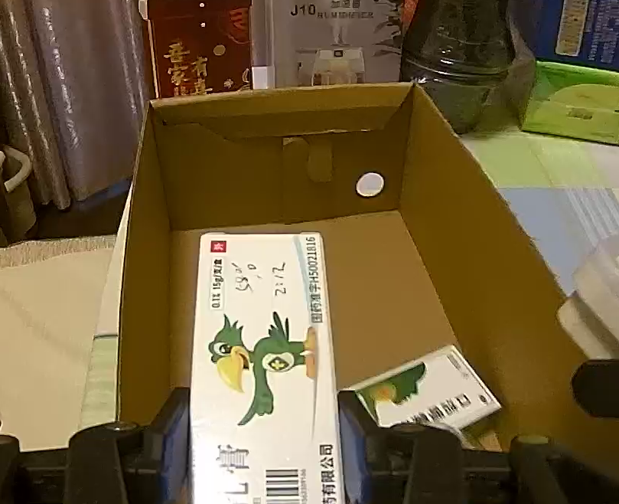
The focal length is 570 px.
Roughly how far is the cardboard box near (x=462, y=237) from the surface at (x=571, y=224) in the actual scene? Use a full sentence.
The distance of the cardboard box near (x=462, y=237) from the surface at (x=571, y=224) is about 20.0 cm.

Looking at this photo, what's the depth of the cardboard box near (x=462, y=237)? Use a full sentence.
The cardboard box near (x=462, y=237) is at a depth of 38.2 cm.

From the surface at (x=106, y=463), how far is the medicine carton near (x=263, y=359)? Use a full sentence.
The medicine carton near (x=263, y=359) lies at a distance from the surface at (x=106, y=463) of about 6.6 cm.

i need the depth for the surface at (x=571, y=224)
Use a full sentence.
The depth of the surface at (x=571, y=224) is 51.3 cm.

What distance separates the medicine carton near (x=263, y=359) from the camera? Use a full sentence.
The distance between the camera and the medicine carton near (x=263, y=359) comes out to 14.8 cm.

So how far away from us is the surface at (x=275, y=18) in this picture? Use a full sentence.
Relative to the camera, the surface at (x=275, y=18) sits at a depth of 52.5 cm.

